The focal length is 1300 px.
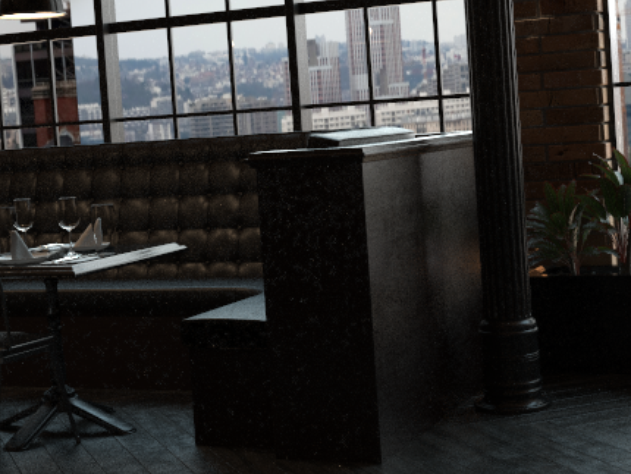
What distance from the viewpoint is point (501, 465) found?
15.2 feet

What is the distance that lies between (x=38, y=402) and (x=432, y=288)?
1789 millimetres

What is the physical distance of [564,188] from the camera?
20.3 feet

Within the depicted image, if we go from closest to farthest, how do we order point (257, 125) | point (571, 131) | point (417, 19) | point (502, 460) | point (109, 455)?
point (502, 460), point (109, 455), point (571, 131), point (417, 19), point (257, 125)

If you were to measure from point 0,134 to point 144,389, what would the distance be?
7.70 feet

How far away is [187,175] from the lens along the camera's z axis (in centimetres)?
681

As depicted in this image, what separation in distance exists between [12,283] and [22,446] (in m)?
1.64

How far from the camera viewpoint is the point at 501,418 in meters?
5.31

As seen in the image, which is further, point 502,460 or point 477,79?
point 477,79

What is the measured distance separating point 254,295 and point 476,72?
151 cm

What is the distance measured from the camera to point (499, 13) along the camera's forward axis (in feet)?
17.3

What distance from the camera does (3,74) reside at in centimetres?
795

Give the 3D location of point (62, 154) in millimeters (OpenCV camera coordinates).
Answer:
(-1386, -453, 7158)

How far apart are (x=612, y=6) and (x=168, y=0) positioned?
100 inches

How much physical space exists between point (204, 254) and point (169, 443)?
160 cm

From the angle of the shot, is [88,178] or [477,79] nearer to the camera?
[477,79]

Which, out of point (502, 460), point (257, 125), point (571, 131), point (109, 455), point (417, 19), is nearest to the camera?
point (502, 460)

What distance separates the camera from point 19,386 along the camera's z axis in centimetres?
674

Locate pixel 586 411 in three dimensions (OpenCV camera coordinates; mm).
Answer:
(1106, 711, 5332)

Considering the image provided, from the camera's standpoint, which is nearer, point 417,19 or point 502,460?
point 502,460

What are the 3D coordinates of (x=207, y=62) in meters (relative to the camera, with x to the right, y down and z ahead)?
(-0.61, -0.99, 7.35)

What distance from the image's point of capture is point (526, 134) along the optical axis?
6422 mm

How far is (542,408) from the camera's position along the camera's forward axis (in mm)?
5401
